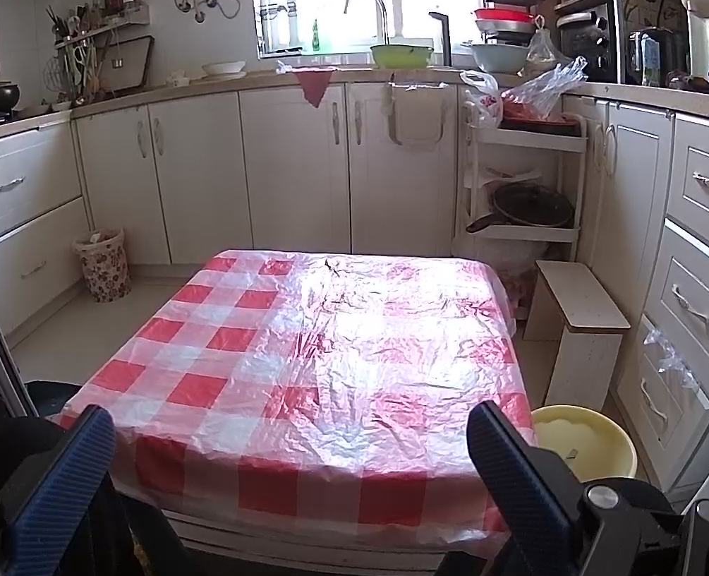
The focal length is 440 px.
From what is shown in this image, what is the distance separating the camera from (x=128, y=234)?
5.365ft

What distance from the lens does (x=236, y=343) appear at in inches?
21.28

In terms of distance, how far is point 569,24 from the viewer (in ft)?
4.42

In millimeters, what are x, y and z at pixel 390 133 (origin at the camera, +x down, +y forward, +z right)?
(-499, 1343, 126)

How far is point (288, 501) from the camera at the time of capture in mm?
352

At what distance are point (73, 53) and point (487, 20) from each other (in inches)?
76.59

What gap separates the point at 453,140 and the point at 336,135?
39.5 cm

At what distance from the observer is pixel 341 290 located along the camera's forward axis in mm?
676

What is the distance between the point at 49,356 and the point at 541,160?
1816 millimetres

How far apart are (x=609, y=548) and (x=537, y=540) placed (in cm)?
2.3

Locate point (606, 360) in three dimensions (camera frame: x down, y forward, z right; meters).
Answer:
(0.171, 0.920, 0.622)

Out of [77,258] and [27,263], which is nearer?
[27,263]

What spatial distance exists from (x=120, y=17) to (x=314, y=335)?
2.04 m

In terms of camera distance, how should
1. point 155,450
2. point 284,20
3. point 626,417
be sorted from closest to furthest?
point 155,450 < point 626,417 < point 284,20

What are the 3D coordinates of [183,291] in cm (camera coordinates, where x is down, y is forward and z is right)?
(0.5, 66.7, -27.7)

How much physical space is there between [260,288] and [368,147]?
893 millimetres

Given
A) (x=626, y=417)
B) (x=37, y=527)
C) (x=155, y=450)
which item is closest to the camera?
(x=37, y=527)

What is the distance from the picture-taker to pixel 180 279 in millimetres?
1706

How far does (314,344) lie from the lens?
54.0 cm

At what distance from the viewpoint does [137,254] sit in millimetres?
1676

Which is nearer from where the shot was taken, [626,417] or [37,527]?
[37,527]

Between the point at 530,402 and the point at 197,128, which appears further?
the point at 197,128

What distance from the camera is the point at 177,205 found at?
5.139 ft
